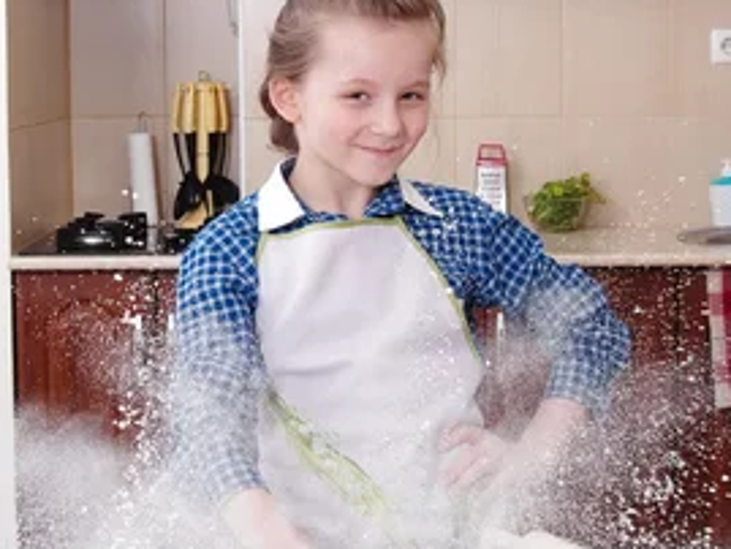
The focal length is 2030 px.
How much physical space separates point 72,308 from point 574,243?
1.10 meters

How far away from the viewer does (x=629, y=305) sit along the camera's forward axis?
4.24 meters

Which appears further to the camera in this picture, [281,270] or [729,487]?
[729,487]

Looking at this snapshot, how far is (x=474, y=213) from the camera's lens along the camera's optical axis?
246cm

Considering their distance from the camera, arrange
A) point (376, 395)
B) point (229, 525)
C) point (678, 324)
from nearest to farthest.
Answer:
point (229, 525) → point (376, 395) → point (678, 324)

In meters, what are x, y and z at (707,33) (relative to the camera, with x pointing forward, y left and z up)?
(4.74, -0.79, 0.56)

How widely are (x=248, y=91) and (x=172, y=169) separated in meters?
0.31

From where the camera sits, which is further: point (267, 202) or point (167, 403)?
point (167, 403)

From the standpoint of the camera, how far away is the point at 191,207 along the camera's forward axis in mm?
4761

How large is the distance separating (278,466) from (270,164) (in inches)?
97.1

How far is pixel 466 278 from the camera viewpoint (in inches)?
96.1

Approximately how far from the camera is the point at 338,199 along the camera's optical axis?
2362 millimetres

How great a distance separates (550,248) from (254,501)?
248 cm

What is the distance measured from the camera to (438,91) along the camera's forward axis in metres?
4.74

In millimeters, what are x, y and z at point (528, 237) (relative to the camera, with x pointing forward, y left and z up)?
(2479, -199, 45)

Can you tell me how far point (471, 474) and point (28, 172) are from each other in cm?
256

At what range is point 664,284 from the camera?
4.24 metres

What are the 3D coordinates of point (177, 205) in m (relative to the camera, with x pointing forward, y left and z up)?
(4.77, 0.44, 0.16)

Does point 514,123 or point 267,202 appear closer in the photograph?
point 267,202

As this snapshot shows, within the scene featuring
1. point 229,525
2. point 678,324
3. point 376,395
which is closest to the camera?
point 229,525

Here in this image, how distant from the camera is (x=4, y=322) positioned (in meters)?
4.32

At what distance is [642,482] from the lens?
4.52m

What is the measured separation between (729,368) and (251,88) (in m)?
1.29
